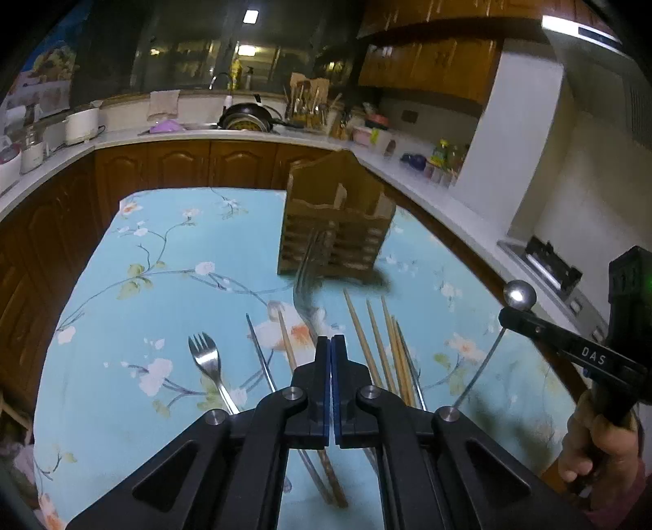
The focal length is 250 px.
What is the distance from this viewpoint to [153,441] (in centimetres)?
16.1

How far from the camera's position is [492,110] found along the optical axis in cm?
76.1

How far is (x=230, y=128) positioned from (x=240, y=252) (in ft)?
3.947

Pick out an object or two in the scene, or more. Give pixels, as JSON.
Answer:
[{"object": "counter", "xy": [102, 285]}, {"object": "held fork", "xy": [306, 281]}]

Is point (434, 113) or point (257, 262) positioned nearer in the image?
point (257, 262)

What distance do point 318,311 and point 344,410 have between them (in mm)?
295

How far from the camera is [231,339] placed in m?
0.291

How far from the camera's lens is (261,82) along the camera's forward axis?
4.560 feet

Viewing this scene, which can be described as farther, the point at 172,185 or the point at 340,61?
the point at 340,61

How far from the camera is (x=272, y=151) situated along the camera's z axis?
123.1 cm

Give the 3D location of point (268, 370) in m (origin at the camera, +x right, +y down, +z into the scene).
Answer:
(-0.067, 0.103, 0.271)

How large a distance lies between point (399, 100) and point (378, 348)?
2.085 metres

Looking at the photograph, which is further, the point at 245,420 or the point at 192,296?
the point at 192,296

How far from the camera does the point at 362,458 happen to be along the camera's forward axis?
0.195 meters

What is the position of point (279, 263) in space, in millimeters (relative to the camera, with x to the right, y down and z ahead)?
(-77, -25, 403)

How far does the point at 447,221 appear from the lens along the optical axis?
743 mm

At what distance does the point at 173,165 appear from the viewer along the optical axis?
1074mm

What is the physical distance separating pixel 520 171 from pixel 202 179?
150.5 centimetres
